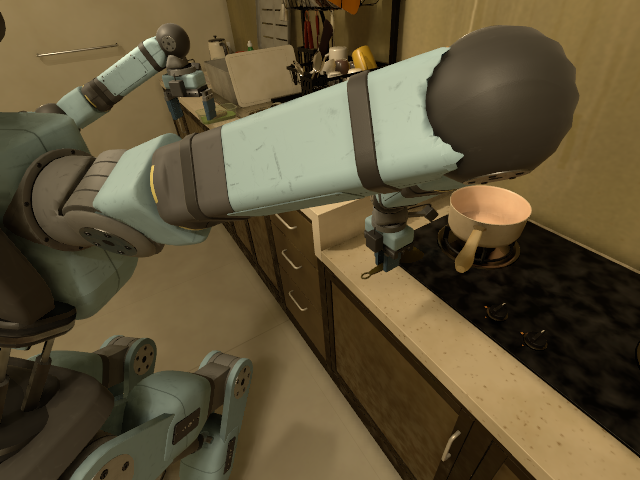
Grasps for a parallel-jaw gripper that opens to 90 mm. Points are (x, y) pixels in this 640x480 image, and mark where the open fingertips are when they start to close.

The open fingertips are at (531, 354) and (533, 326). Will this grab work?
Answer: Yes

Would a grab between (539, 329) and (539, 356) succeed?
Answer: Yes

